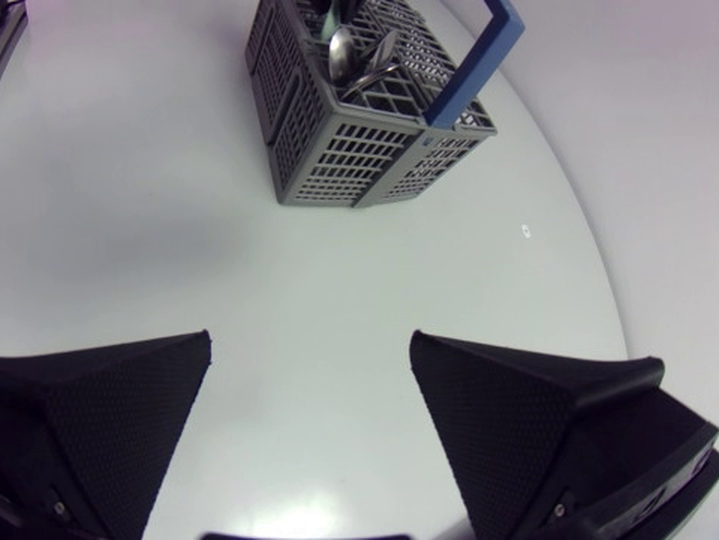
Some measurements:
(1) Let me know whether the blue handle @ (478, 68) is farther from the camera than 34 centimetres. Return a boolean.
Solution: False
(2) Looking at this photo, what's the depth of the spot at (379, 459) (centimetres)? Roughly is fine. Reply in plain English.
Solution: The spot at (379, 459) sits 24 centimetres from the camera.
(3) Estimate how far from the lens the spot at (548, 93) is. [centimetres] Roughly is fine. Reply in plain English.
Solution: The spot at (548, 93) has a depth from the camera of 56 centimetres.
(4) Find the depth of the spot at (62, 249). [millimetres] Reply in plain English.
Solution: The estimated depth of the spot at (62, 249) from the camera is 173 millimetres.
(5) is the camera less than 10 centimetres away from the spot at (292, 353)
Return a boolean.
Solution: False
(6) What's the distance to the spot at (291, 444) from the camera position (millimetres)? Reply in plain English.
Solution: Relative to the camera, the spot at (291, 444) sits at a depth of 211 millimetres.
